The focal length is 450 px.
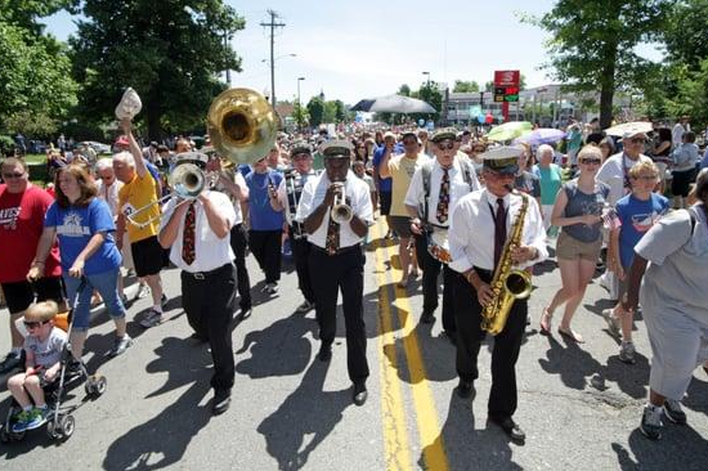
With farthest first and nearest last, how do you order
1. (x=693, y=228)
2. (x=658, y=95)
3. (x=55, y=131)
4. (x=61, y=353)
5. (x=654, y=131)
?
(x=55, y=131) → (x=658, y=95) → (x=654, y=131) → (x=61, y=353) → (x=693, y=228)

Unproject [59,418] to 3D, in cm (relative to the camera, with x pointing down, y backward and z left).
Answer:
(144, -353, 230)

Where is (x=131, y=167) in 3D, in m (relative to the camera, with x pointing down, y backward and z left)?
(-0.82, -5.48, 2.70)

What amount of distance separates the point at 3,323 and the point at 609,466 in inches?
280

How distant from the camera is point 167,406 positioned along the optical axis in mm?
3918

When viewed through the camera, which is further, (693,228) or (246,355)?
(246,355)

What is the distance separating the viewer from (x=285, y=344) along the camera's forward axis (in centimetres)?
502

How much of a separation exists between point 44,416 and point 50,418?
0.18 feet

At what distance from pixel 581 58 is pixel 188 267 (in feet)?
60.8

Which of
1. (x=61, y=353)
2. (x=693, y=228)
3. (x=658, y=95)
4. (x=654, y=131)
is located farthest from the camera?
(x=658, y=95)

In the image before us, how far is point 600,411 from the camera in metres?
3.63

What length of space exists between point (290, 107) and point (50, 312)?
259 ft

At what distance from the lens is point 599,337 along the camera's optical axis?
4914mm

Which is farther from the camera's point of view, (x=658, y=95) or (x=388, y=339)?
(x=658, y=95)

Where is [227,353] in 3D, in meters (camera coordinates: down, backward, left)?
(1.02, -3.90, 1.10)

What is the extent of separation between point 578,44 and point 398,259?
14299 mm

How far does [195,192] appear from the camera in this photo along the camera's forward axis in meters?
3.54

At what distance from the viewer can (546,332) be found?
4999 mm

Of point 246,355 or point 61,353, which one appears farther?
point 246,355

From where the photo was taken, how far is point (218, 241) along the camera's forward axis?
3840 millimetres

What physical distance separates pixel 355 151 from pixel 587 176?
9451 millimetres

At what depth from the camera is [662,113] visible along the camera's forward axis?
3901 centimetres

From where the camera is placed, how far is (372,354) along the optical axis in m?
4.71
